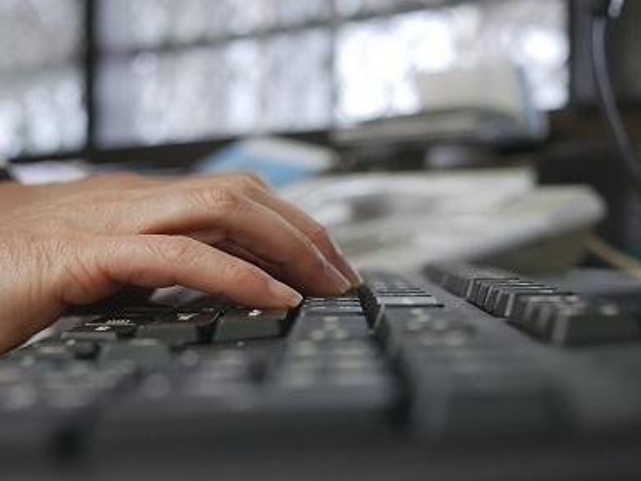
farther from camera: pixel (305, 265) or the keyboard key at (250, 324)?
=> pixel (305, 265)
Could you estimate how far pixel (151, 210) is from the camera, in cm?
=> 44.7
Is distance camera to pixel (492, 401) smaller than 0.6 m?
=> yes
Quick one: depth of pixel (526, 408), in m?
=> 0.268
